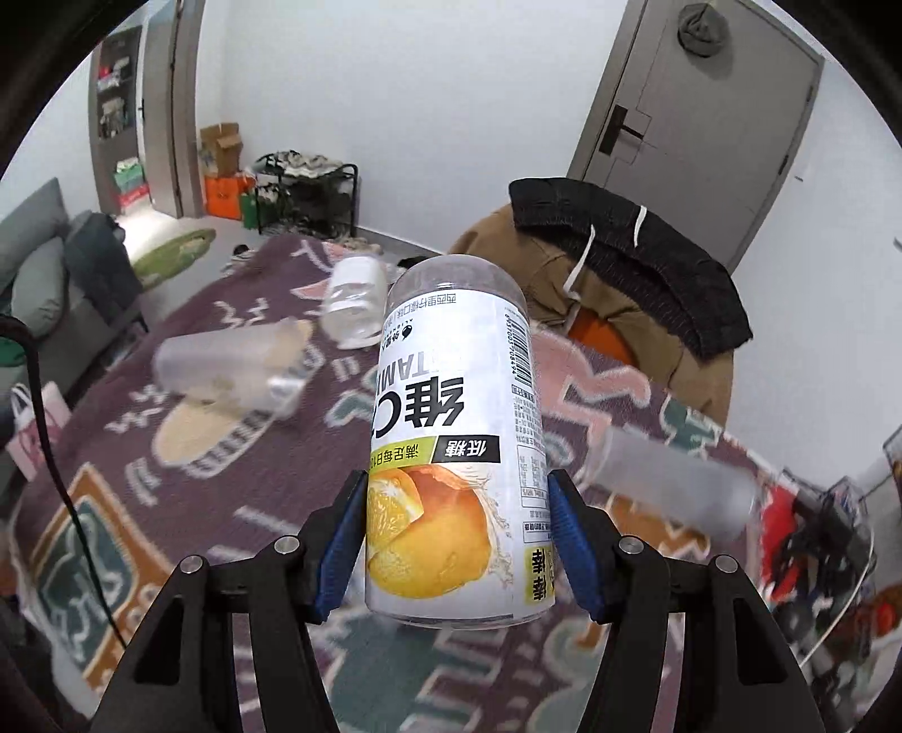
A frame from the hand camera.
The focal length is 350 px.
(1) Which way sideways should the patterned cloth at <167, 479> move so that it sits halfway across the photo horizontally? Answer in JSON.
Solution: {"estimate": "right"}
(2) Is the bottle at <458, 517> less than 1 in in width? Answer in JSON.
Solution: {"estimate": false}
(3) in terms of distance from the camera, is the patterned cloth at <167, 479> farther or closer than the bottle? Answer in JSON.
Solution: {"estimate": "farther"}
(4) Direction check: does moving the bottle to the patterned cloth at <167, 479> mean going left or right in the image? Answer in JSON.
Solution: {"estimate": "left"}
